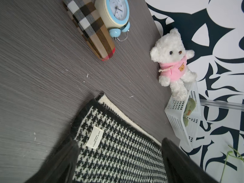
the white label located at (94,137) forward offset from the gripper tips along the tool axis (inches): 5
required lateral move for the white label located at (94,137): left
